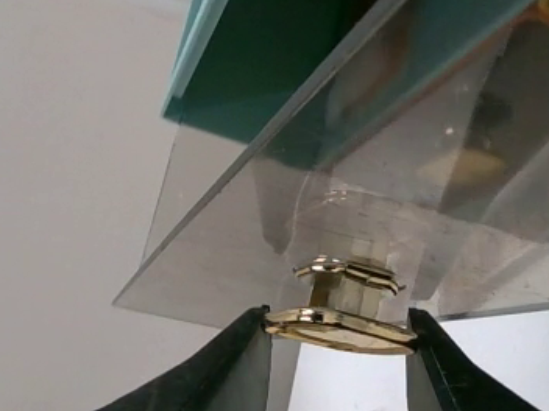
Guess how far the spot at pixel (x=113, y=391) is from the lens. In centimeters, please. 70.0 centimeters.
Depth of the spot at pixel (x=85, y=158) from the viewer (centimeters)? 75.1 centimeters.
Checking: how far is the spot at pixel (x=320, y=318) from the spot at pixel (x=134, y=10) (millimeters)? 756 millimeters.
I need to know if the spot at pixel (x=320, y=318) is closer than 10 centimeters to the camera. No.
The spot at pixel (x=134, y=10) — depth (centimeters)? 81.2 centimeters.
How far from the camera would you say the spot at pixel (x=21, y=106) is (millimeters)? 743 millimeters.
